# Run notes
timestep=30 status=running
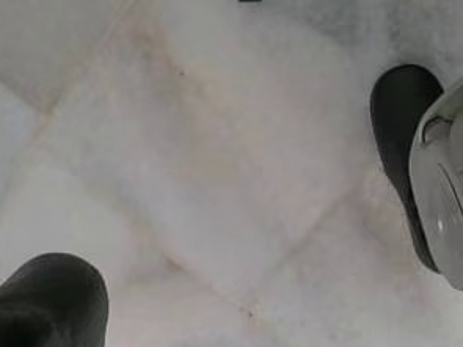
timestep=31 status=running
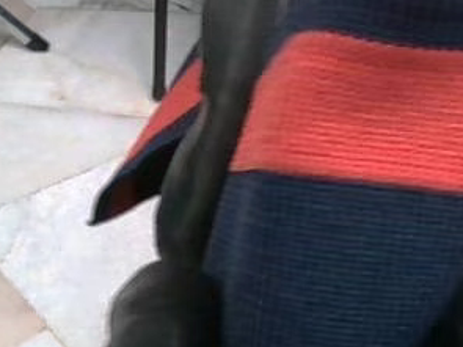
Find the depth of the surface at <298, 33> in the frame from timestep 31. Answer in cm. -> 6.9
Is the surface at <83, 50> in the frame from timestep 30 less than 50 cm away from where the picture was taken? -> no
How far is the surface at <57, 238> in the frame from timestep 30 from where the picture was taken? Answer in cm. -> 62.8
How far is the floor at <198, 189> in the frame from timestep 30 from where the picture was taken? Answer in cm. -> 59.6
